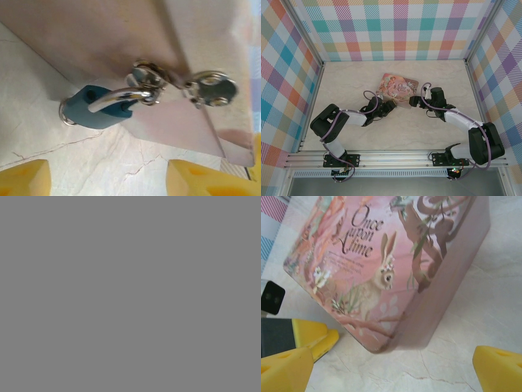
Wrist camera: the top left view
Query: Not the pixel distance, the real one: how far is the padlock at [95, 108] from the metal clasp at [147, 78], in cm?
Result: 2.6 centimetres
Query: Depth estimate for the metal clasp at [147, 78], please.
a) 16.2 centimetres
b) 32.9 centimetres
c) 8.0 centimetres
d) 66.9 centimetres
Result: c
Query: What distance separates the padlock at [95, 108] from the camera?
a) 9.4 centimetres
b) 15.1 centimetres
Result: a
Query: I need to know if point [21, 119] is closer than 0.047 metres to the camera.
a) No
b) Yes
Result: a
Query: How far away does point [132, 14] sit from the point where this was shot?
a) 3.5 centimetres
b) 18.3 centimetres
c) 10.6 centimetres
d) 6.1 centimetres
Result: d
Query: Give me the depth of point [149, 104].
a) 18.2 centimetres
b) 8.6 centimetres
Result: b
